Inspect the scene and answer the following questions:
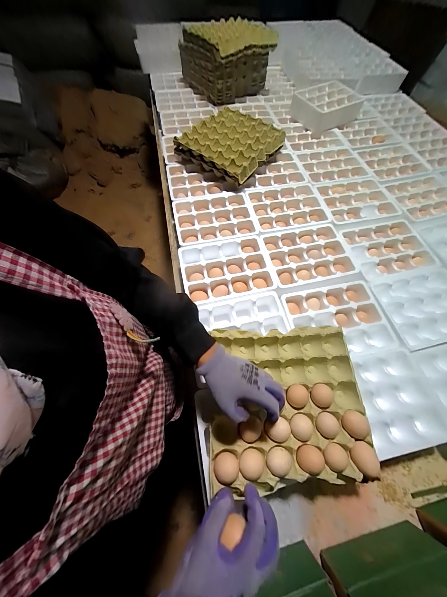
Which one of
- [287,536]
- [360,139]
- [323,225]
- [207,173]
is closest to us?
[287,536]

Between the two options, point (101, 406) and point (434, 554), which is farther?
point (434, 554)

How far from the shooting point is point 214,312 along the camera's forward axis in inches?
21.42

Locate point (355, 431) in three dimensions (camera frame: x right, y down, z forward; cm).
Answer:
(24.3, 24.3, 36.4)

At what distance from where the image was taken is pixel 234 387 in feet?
0.939

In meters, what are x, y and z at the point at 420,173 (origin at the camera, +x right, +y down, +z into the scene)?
(0.766, -0.486, 0.769)

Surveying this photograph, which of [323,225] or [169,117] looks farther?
[169,117]

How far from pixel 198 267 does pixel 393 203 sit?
0.713 metres

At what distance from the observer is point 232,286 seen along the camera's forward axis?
558 mm

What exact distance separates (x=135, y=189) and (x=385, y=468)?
2599 millimetres

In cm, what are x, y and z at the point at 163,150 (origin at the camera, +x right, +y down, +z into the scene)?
(-24.8, -61.2, 81.7)

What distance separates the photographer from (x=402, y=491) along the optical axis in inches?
16.67

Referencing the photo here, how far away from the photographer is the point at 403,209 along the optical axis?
680 mm

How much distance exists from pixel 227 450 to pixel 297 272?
467 mm

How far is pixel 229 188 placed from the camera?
691 millimetres

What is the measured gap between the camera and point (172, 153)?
2.588 ft

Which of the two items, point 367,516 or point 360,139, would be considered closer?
point 367,516

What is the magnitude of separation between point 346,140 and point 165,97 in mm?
930

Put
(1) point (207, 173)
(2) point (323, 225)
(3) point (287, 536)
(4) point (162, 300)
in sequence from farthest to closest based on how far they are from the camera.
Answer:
(1) point (207, 173)
(2) point (323, 225)
(3) point (287, 536)
(4) point (162, 300)

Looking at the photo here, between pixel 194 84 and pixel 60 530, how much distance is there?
5.127ft

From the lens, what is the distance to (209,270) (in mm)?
570

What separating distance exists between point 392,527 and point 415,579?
4.60 inches

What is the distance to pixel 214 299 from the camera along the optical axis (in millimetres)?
506
